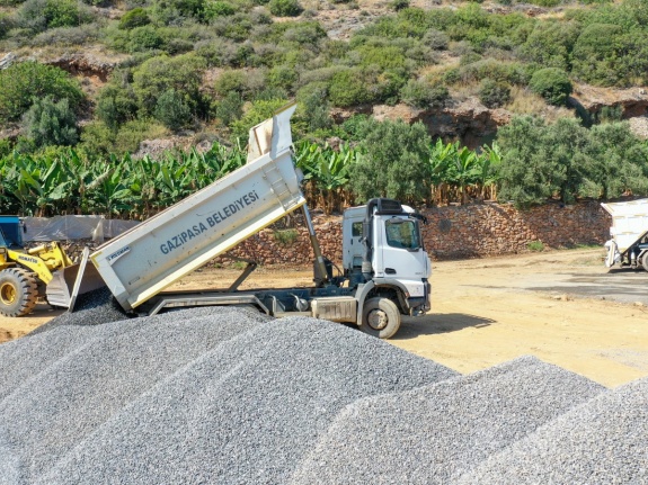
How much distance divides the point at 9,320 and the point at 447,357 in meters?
9.91

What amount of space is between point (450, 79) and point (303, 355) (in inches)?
1633

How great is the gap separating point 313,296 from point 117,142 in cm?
3028

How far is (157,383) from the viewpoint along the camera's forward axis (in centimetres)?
718

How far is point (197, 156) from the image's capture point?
2676 centimetres

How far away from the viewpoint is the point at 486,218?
29.8m

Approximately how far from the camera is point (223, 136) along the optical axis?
39700 mm

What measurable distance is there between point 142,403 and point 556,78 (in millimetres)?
44725

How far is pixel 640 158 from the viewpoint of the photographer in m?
32.6

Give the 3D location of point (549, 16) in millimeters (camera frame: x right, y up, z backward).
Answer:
(22743, 22852, -65446)

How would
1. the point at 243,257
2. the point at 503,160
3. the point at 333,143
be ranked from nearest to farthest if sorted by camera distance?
the point at 243,257
the point at 503,160
the point at 333,143

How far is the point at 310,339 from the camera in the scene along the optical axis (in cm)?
733

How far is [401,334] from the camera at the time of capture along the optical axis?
12.7m

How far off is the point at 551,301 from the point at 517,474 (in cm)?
1333

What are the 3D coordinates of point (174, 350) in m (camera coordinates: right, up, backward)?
(-1.87, -1.35, -8.16)

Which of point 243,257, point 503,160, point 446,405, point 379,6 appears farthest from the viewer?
point 379,6

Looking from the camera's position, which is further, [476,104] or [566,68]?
[566,68]

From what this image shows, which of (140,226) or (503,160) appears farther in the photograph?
(503,160)

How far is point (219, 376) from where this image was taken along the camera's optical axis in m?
6.76

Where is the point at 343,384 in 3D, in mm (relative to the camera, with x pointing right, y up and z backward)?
(190, -1404, -6447)

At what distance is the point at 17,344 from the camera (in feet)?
30.9

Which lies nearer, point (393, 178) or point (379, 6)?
point (393, 178)

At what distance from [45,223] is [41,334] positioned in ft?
41.2
